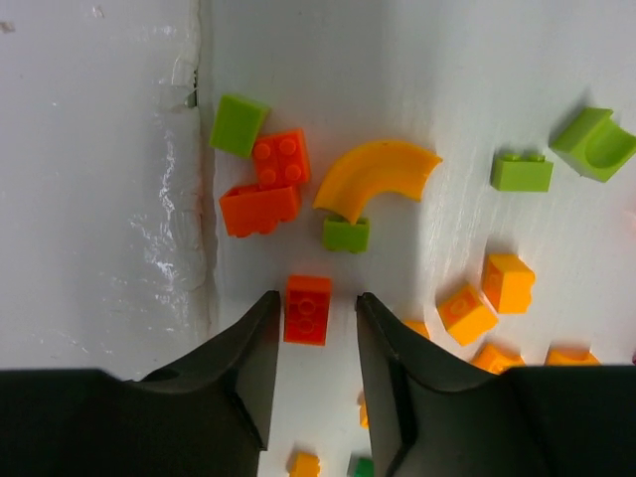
Which has fewer pixel columns between it and the image's left edge: the small green brick at (239, 119) or the yellow arch? -> the small green brick
To correct an aim that landed on the small green brick at (239, 119) when the yellow arch was the target, which way in the image should it move, left or right? -> right
If someone viewed this photo upside down, would the red lego brick at (308, 292) look higher than the small green brick at (239, 119) to them? -> yes
